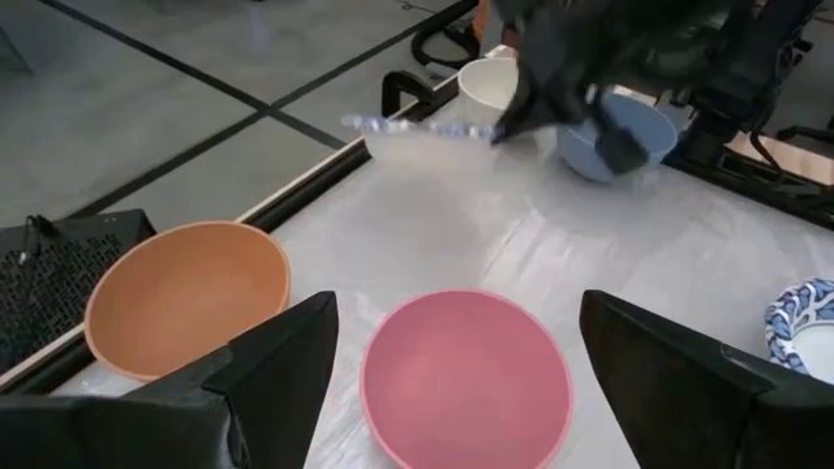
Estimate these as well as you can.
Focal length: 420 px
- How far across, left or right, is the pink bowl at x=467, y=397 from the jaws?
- 2.7 cm to the right
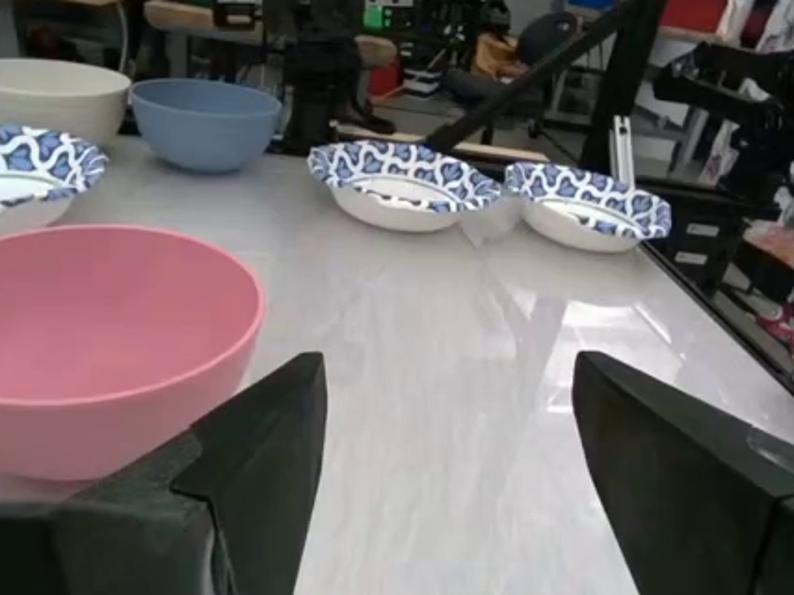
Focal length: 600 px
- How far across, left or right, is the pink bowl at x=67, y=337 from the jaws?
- 18.5 cm to the left
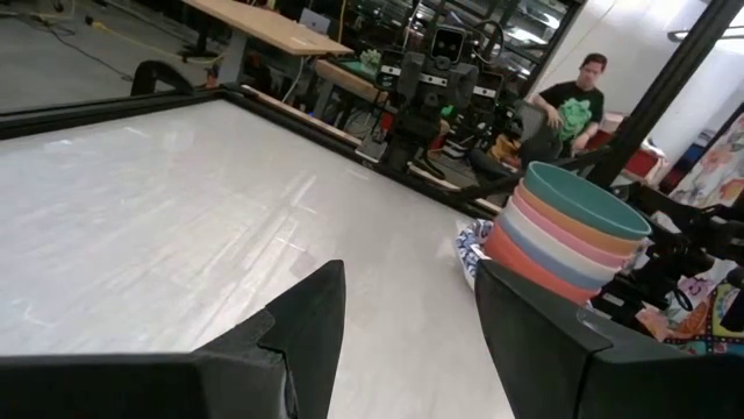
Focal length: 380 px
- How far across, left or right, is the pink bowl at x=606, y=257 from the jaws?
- 25.0 cm to the right
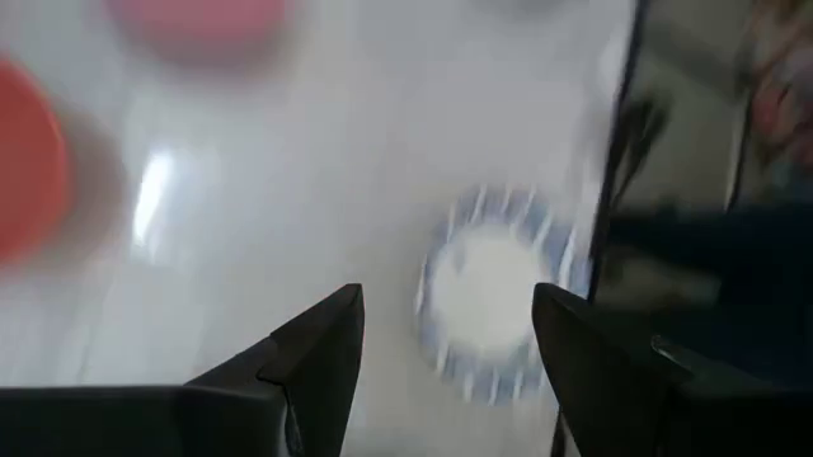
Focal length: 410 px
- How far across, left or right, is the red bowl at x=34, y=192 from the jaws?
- 24.4 cm to the left
